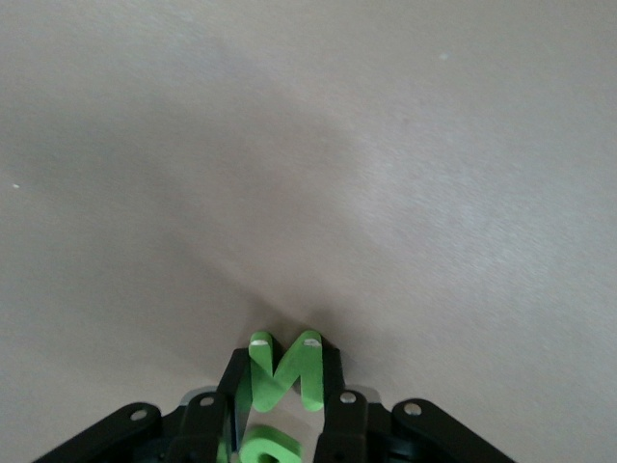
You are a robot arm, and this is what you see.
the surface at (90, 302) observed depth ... 156 mm
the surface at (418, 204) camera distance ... 147 mm
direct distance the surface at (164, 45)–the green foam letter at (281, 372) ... 133 mm
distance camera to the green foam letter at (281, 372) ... 148 mm
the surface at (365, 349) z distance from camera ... 158 mm
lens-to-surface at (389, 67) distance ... 139 mm
